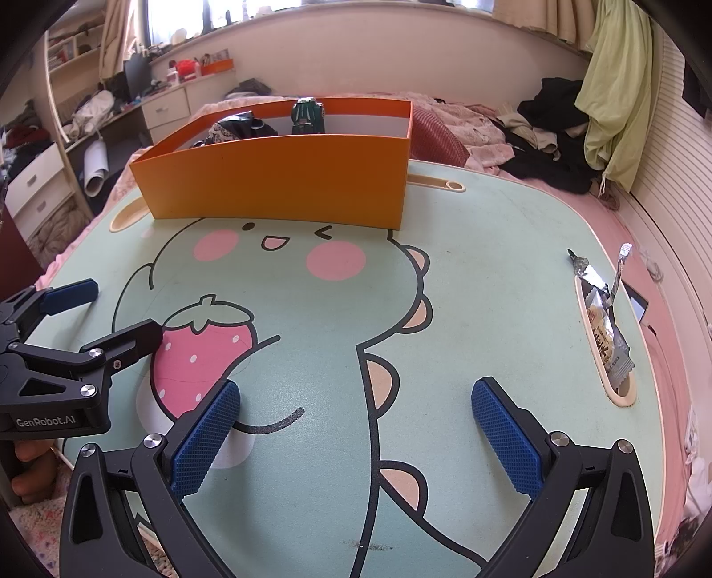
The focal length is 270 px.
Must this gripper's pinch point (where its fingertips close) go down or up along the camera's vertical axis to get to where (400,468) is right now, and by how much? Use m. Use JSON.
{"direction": "down", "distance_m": 0.029}

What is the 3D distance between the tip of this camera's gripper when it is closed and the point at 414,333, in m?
0.035

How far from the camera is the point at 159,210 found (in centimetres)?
20.4

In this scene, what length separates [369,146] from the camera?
134 millimetres

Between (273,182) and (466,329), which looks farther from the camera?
(273,182)

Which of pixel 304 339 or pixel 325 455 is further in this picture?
pixel 304 339

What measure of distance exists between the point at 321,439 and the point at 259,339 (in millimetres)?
59

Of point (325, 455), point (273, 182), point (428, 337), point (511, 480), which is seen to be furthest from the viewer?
point (273, 182)

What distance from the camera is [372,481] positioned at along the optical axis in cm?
9.1

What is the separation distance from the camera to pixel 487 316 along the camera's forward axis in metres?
0.139

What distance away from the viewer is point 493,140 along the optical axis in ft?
2.325

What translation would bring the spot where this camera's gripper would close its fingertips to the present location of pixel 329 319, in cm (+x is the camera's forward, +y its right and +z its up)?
(1.0, -1.4, 2.7)

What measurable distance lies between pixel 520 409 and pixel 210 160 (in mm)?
222

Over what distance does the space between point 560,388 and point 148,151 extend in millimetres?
367

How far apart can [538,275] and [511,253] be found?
0.084 ft

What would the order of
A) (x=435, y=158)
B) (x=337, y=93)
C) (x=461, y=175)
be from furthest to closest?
1. (x=337, y=93)
2. (x=435, y=158)
3. (x=461, y=175)

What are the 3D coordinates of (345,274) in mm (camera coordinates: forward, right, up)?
(159, -6, 16)

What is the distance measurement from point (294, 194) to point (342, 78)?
1339mm

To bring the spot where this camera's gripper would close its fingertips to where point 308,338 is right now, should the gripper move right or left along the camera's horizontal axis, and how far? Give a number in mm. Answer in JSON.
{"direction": "left", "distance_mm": 25}

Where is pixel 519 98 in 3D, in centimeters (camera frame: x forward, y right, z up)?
(86.1, 77.7, 97.1)

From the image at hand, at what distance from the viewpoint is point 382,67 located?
0.945m

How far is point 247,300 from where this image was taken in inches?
5.81

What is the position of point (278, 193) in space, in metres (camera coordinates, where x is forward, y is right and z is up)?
(0.172, -0.053, 0.074)

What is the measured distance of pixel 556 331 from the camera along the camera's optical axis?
13.1 cm

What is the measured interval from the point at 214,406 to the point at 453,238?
0.173m

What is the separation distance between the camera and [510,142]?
0.786 meters

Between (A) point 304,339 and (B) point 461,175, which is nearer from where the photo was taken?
(A) point 304,339
